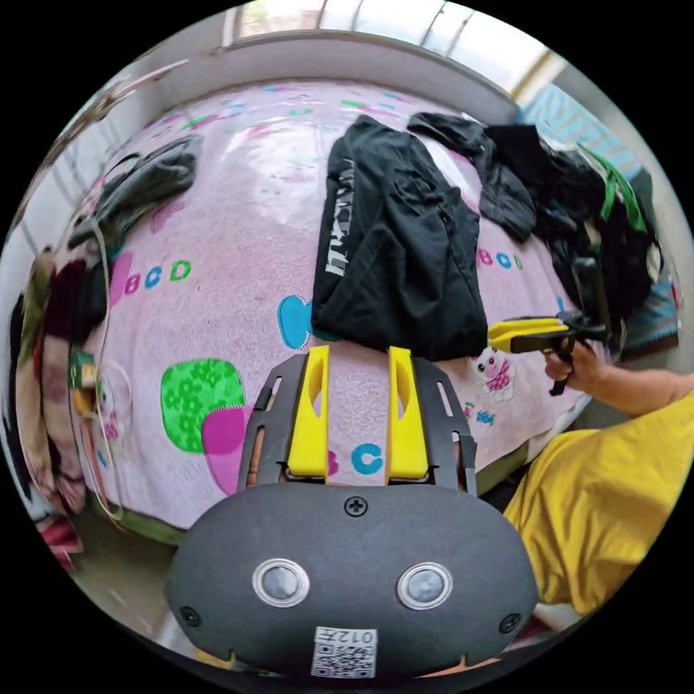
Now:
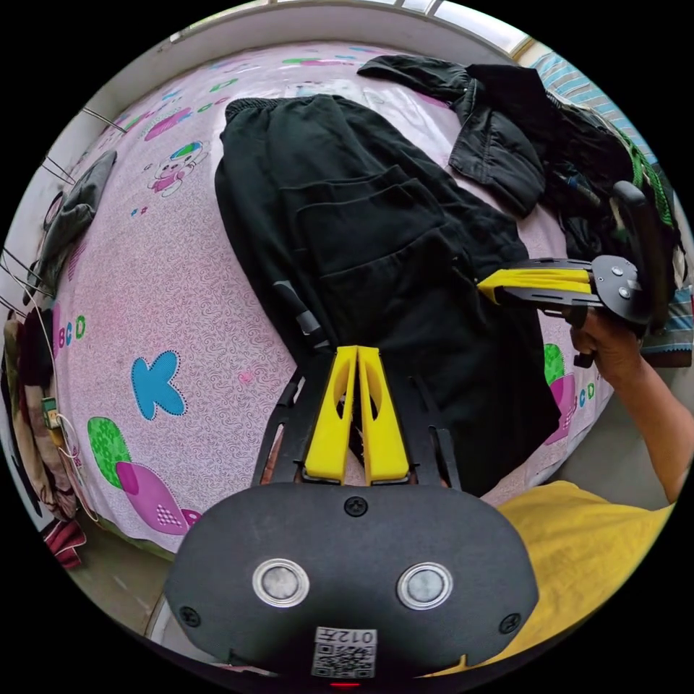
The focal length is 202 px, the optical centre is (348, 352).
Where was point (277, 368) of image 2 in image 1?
hidden
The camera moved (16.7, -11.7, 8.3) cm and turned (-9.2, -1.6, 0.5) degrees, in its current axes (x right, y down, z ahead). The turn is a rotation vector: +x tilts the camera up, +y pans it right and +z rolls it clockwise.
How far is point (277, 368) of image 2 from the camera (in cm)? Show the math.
Same point in image 1: hidden, so can't triangulate
Estimated depth: about 17.5 cm
